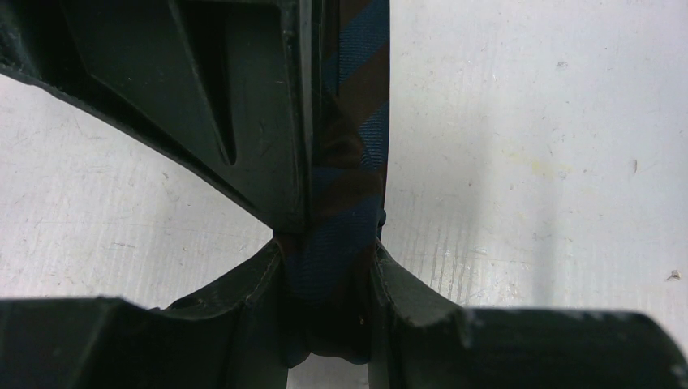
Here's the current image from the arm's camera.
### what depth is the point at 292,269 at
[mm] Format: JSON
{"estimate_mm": 107}

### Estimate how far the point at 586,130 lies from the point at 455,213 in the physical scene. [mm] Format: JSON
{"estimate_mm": 74}

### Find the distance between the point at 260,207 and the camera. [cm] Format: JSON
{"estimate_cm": 11.0}

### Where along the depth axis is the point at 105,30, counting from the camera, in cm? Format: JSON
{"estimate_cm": 8.0}

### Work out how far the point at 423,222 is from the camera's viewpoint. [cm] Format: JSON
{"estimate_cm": 15.7}

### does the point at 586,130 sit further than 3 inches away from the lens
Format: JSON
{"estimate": true}

